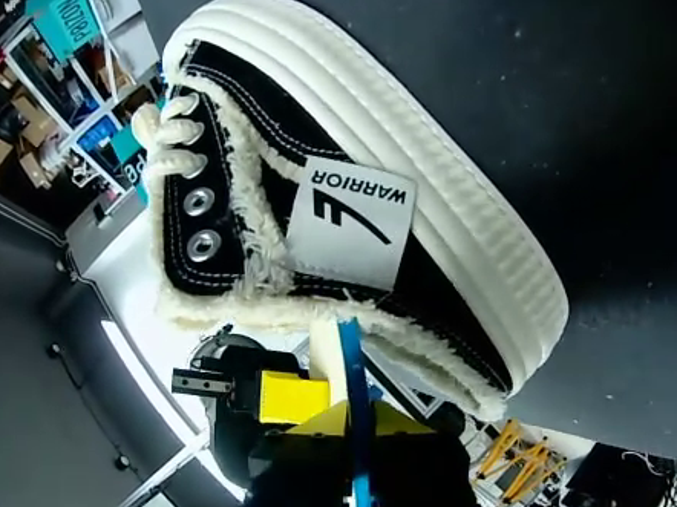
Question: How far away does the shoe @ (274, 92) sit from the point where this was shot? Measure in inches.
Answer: 3.9

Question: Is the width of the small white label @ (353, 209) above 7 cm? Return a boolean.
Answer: false

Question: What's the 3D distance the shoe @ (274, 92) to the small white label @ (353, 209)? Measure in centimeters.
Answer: 5.3

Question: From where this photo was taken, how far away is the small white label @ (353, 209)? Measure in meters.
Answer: 0.095

